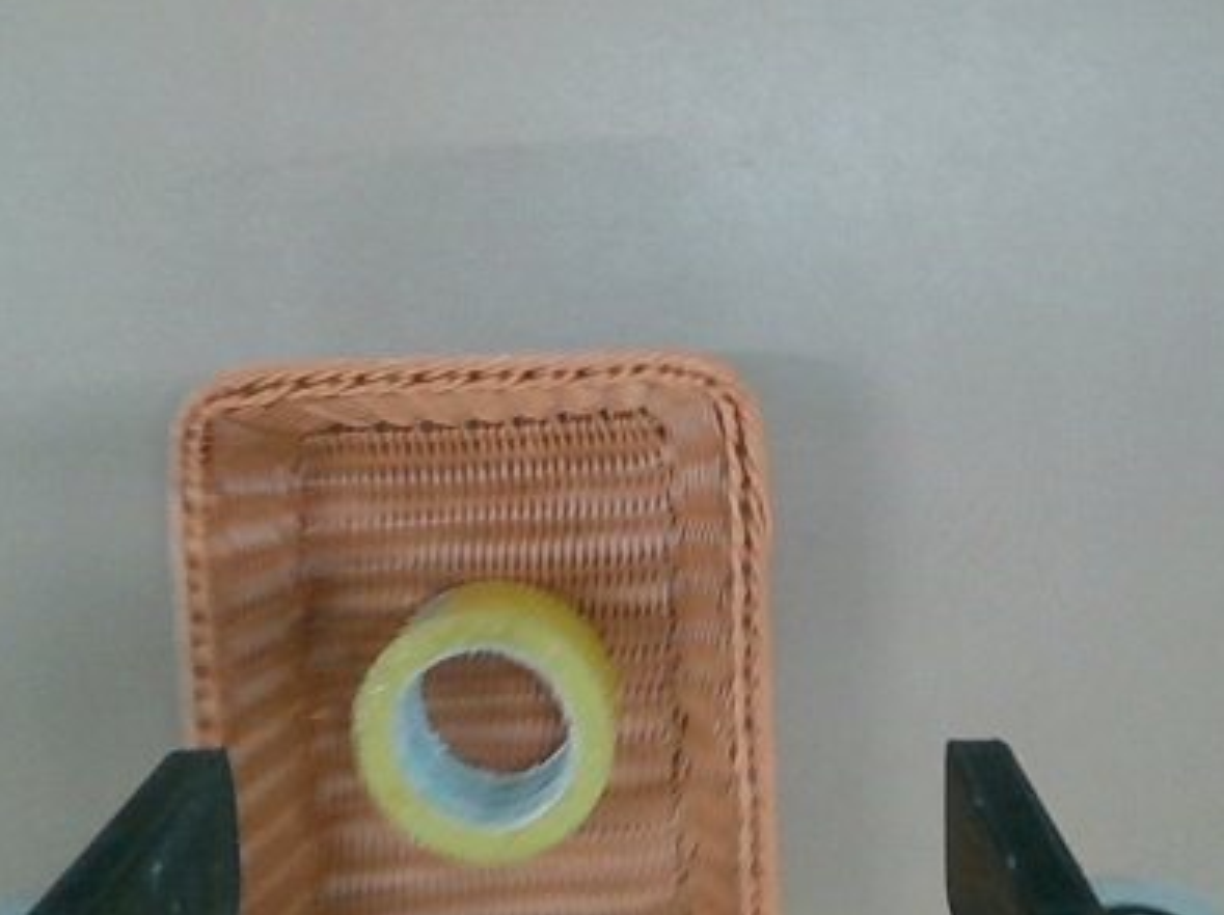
* **the tape at (493, 617)_width:** 11.5 centimetres
